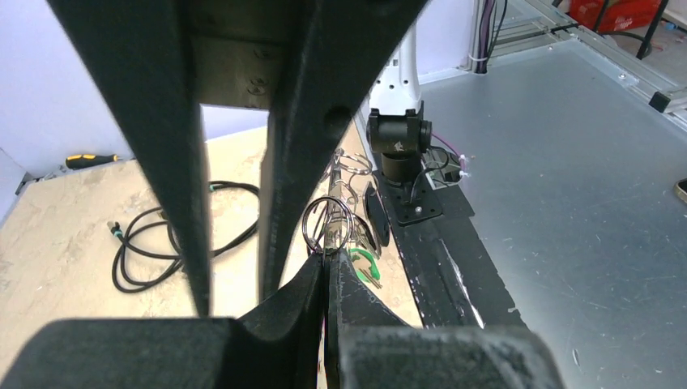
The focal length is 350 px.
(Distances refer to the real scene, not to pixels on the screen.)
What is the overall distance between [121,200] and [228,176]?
0.21 meters

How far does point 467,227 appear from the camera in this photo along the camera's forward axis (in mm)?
499

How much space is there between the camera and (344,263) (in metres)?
0.13

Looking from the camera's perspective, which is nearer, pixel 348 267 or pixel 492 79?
pixel 348 267

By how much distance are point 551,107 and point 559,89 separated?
0.06 meters

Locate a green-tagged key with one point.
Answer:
[362,262]

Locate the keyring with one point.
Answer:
[327,224]

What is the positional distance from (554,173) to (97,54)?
0.60 metres

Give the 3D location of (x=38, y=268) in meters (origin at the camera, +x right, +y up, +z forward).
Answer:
(-0.516, -0.118, 0.572)

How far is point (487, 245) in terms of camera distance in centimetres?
47.5

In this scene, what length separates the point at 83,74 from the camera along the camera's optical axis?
0.65 m

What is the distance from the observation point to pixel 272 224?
101 mm

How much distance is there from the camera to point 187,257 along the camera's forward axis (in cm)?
9.9

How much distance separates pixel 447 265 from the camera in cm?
46.5

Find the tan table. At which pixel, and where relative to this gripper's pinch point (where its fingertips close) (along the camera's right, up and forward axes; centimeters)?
(73,243), offset (-47.1, -5.6, 45.0)

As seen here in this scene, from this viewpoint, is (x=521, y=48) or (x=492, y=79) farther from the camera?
(x=521, y=48)

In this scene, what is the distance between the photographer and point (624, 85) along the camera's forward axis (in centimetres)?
65.7

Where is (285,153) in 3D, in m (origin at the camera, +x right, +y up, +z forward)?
(-0.016, 0.011, 0.090)

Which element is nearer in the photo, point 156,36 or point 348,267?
point 156,36

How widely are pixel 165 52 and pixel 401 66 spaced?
0.38 metres
